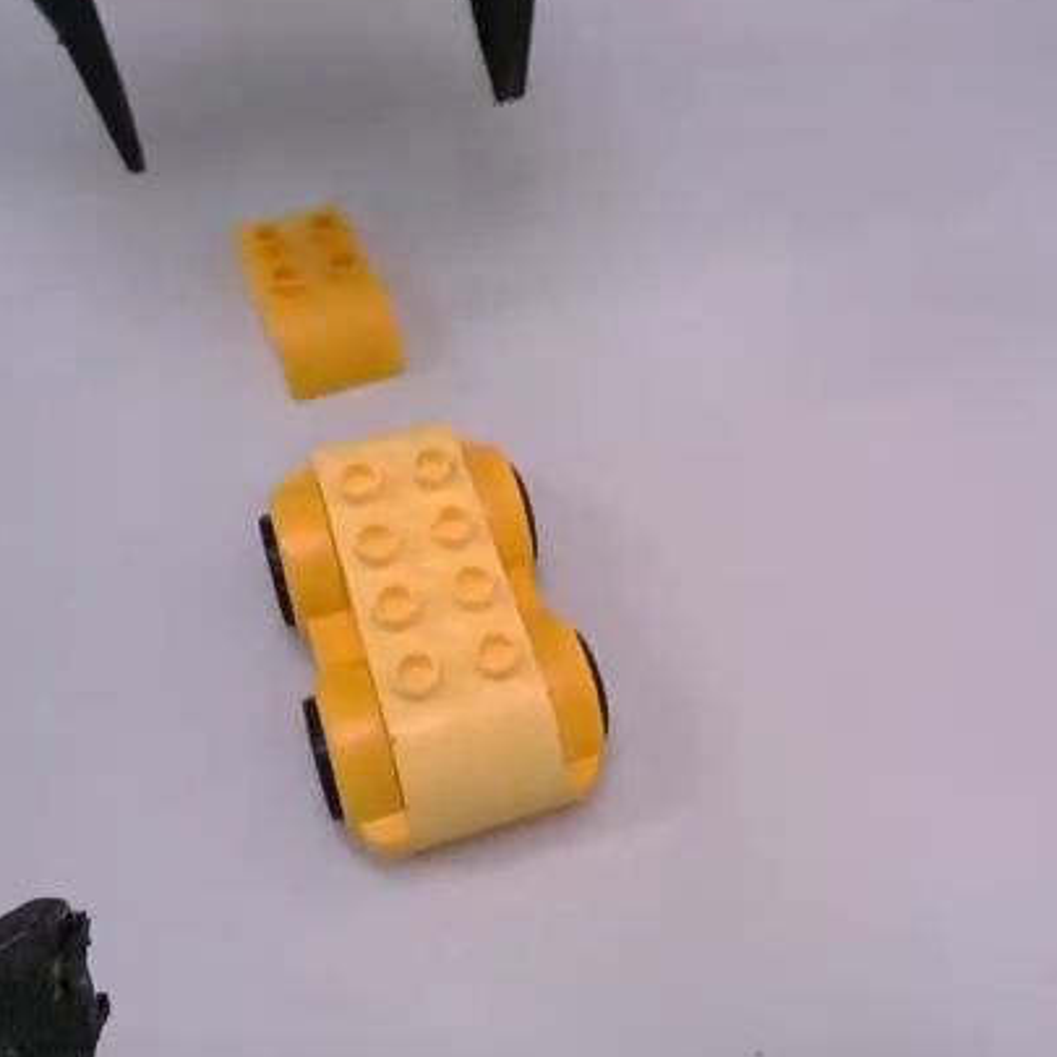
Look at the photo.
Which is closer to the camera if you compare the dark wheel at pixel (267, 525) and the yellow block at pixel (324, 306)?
dark wheel

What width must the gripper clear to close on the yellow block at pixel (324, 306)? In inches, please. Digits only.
1.2

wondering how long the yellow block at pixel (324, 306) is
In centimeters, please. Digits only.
5.2

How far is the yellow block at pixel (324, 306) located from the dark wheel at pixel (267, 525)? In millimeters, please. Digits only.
75

